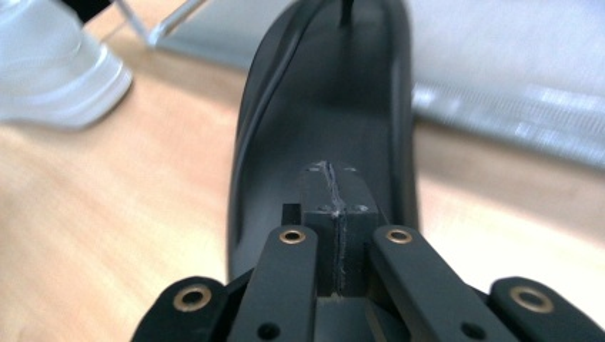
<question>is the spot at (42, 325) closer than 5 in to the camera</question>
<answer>no</answer>
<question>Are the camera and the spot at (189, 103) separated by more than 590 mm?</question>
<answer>no</answer>
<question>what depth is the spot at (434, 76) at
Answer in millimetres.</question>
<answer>216 mm</answer>
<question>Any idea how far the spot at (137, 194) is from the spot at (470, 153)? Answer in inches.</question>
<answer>8.9 in</answer>
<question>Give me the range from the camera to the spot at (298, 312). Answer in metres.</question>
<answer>0.050 m</answer>
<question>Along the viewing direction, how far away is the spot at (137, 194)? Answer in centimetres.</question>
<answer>22.6 cm</answer>
